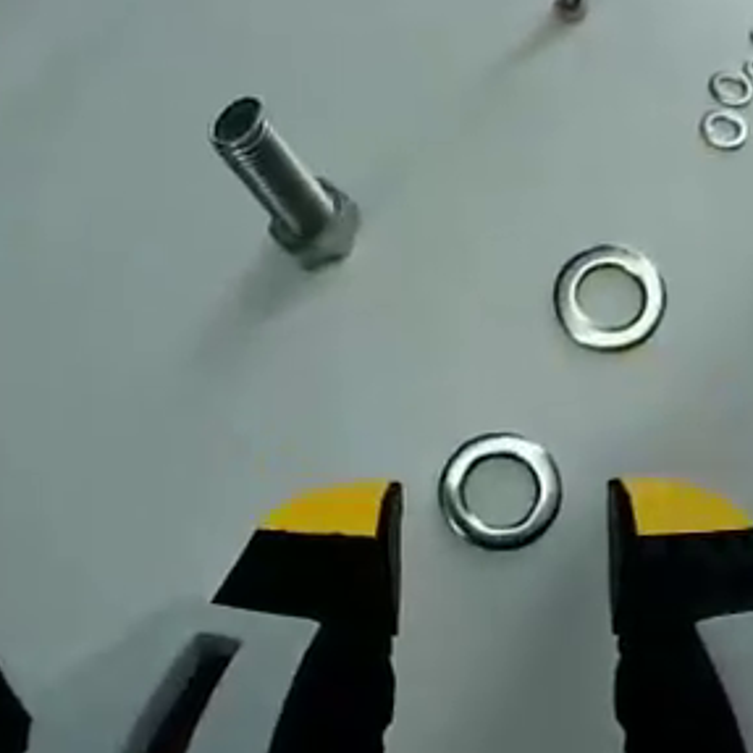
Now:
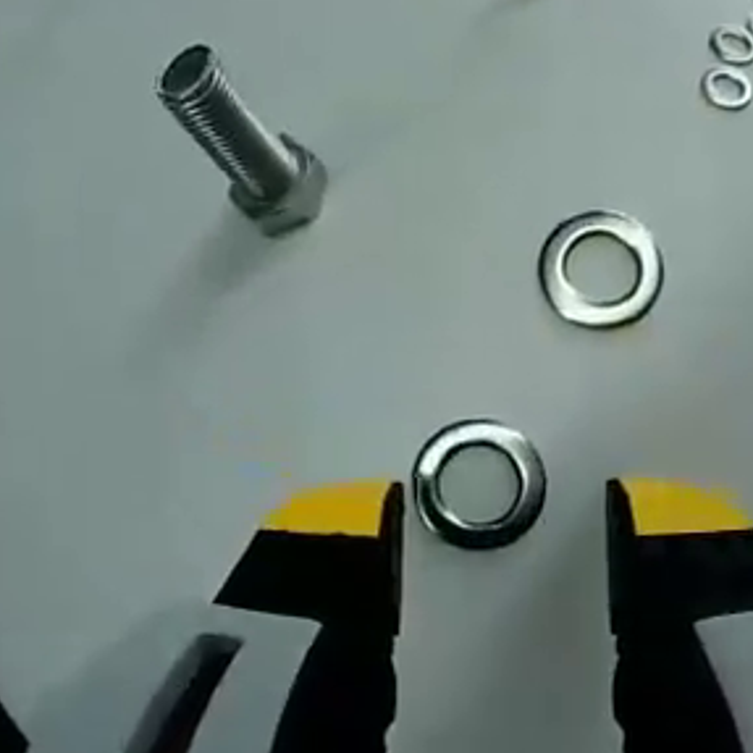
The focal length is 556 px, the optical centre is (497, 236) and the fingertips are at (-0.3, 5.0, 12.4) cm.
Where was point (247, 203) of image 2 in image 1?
[287, 239]
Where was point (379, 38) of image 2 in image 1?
[402, 86]
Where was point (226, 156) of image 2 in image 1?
[270, 197]
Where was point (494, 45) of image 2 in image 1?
[505, 93]
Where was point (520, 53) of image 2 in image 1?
[530, 100]
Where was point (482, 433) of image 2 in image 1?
[504, 445]
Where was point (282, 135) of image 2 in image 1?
[320, 178]
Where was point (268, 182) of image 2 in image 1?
[307, 221]
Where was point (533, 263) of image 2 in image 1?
[549, 293]
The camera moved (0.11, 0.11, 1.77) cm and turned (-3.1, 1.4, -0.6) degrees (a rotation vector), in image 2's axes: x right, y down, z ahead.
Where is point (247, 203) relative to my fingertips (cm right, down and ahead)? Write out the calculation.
In image 1: (287, 239)
Lens distortion: too large to triangulate
Estimated depth ≈ 16.3 cm
Right of the camera ≈ -7.9 cm
Down from the camera ≈ -1.0 cm
From the fingertips = (right, down, depth) − fingertips = (-7.9, -1.0, 16.3) − (-0.3, 5.0, 12.4) = (-7.6, -6.0, 3.9) cm
Is that point where the fingertips would close? no
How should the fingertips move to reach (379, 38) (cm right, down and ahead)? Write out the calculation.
In image 1: (402, 86)
Lens distortion: too large to triangulate
Estimated depth ≈ 20.6 cm
Right of the camera ≈ -4.7 cm
Down from the camera ≈ -7.8 cm
From the fingertips = (right, down, depth) − fingertips = (-4.7, -7.8, 20.6) − (-0.3, 5.0, 12.4) = (-4.4, -12.8, 8.2) cm
Is that point where the fingertips would close? no
